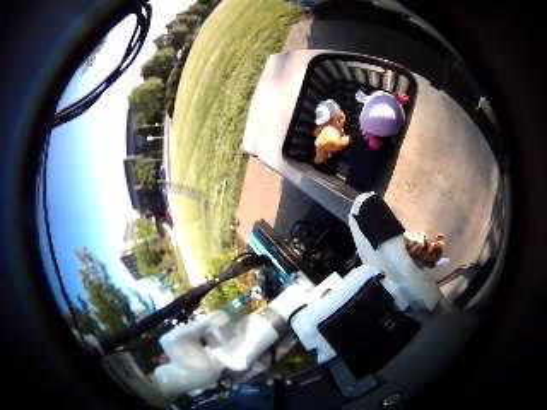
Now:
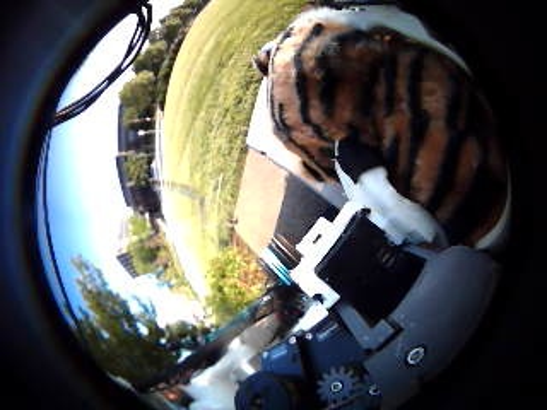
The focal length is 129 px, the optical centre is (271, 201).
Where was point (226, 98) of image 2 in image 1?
[230, 108]
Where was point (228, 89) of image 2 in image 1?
[231, 99]
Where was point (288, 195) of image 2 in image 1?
[284, 197]
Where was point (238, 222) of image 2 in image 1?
[240, 225]
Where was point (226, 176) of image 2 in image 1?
[229, 181]
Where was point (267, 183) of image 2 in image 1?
[265, 186]
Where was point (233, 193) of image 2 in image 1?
[235, 197]
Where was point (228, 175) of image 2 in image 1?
[231, 179]
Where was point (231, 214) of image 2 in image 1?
[233, 216]
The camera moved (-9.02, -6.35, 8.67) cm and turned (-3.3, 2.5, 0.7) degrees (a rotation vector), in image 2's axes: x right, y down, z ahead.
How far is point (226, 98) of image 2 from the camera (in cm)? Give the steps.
Match in image 1: (230, 108)
Lens distortion: too large to triangulate
Depth by eye ~ 150.3 cm
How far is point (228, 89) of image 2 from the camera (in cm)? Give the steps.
Match in image 1: (231, 99)
Lens distortion: too large to triangulate
Depth by eye ~ 143.3 cm
